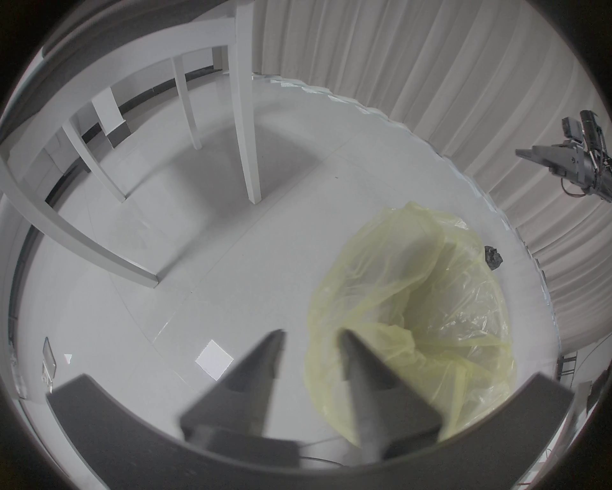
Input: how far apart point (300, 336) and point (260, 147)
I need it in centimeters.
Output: Roughly 61.0 cm in a straight line.
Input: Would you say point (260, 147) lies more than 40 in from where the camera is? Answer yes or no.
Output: no
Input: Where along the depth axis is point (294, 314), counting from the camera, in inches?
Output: Depth: 13.0 in.
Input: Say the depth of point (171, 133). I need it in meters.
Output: Depth: 0.536 m.
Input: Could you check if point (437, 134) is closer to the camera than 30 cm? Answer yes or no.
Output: no
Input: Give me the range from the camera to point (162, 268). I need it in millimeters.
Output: Estimated at 318 mm.
